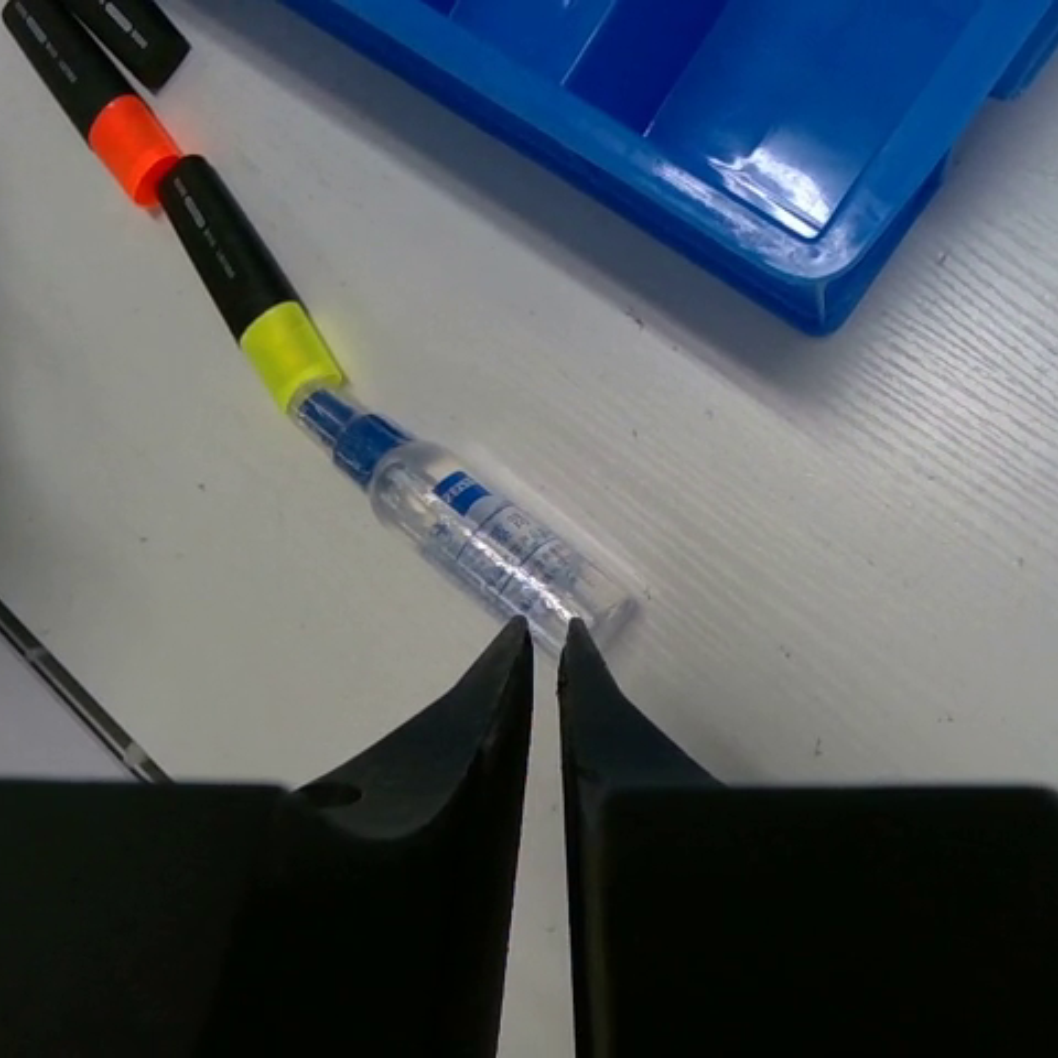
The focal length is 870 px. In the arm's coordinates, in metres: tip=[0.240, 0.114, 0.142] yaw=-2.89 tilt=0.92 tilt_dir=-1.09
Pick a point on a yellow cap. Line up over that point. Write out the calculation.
Yellow cap: at (281, 342)
Spot straight below the gripper: (682, 594)
Gap right in the picture ≈ -0.137 m
Gap up in the picture ≈ 0.085 m
Picture right, in the arm's axes = (cos(yaw), sin(yaw)) = (cos(-2.89), sin(-2.89)) = (-0.969, -0.249)
Picture up, in the arm's axes = (-sin(yaw), cos(yaw)) = (0.249, -0.969)
Move = gap right * picture right + gap up * picture up = -0.137 * (-0.969, -0.249) + 0.085 * (0.249, -0.969) = (0.154, -0.048) m
Goal = tip + move = (0.240, 0.114) + (0.154, -0.048) = (0.394, 0.066) m
Distance to move = sqrt(0.154^2 + (-0.048)^2) = 0.161 m
Already lined up (within 0.02 m)? 0.161 >= 0.02, so no
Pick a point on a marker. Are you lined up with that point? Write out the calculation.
Marker: at (113, 120)
Spot straight below the gripper: (682, 594)
Gap right in the picture ≈ -0.210 m
Gap up in the picture ≈ 0.172 m
Picture right, in the arm's axes = (cos(yaw), sin(yaw)) = (cos(-2.89), sin(-2.89)) = (-0.969, -0.249)
Picture up, in the arm's axes = (-sin(yaw), cos(yaw)) = (0.249, -0.969)
Move = gap right * picture right + gap up * picture up = -0.210 * (-0.969, -0.249) + 0.172 * (0.249, -0.969) = (0.246, -0.114) m
Goal = tip + move = (0.240, 0.114) + (0.246, -0.114) = (0.486, 0.000) m
Distance to move = sqrt(0.246^2 + (-0.114)^2) = 0.271 m
Lined up (within 0.02 m)? 0.271 >= 0.02, so no
